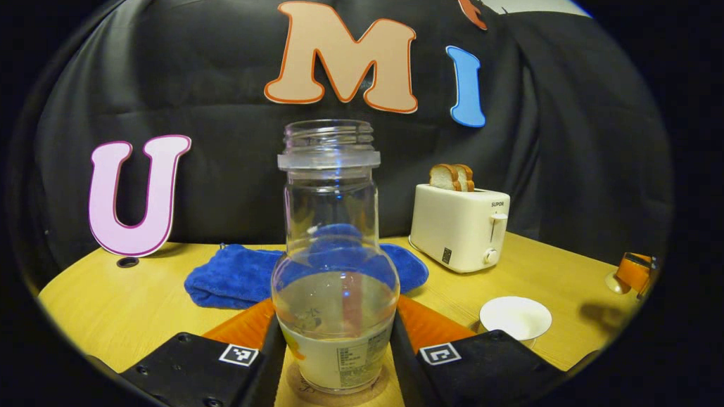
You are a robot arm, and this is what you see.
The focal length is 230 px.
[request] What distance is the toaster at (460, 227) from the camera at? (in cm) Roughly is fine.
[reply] 36 cm
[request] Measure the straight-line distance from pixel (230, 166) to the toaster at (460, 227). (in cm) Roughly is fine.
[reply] 48 cm
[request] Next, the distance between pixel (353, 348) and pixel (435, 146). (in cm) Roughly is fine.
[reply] 57 cm
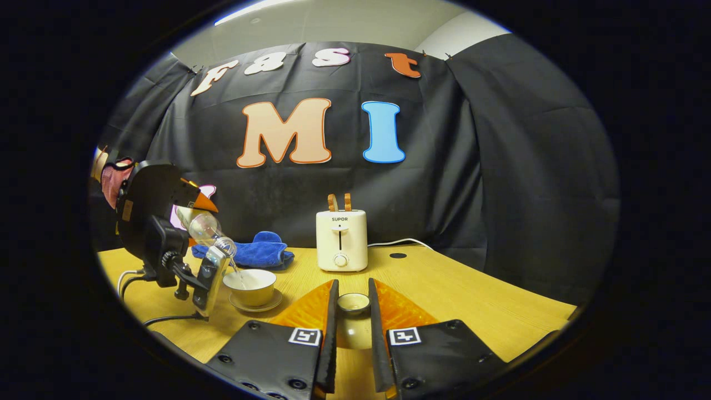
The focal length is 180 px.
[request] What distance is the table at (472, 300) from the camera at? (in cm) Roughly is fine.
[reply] 21 cm
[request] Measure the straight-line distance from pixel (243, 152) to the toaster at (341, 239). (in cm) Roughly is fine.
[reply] 56 cm
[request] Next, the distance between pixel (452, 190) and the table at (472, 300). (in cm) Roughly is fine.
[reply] 51 cm
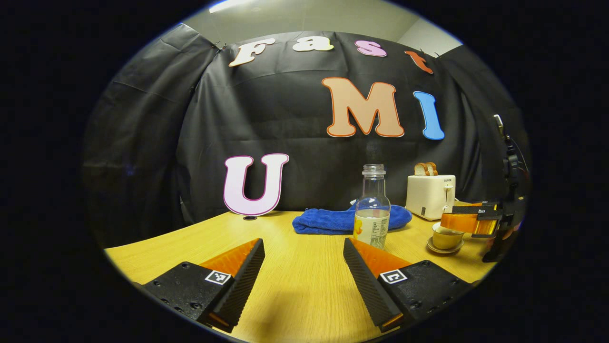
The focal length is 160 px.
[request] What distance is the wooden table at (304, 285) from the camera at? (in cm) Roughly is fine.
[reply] 17 cm
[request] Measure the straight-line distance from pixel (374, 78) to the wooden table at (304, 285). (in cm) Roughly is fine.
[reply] 88 cm
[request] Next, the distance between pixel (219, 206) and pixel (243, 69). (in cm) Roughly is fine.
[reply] 90 cm
